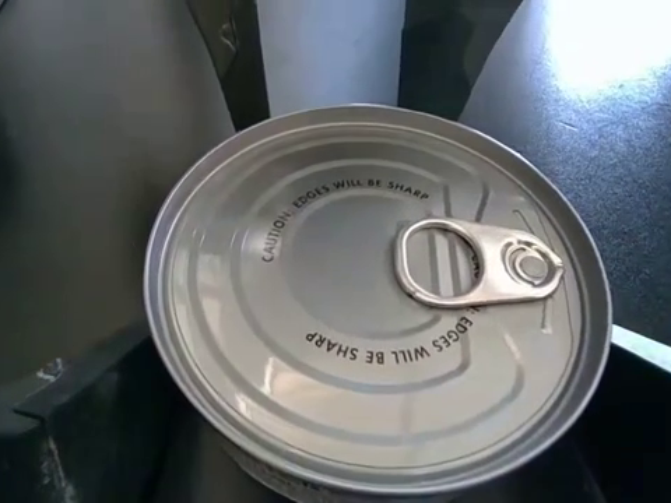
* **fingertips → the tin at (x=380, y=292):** 0.03 m
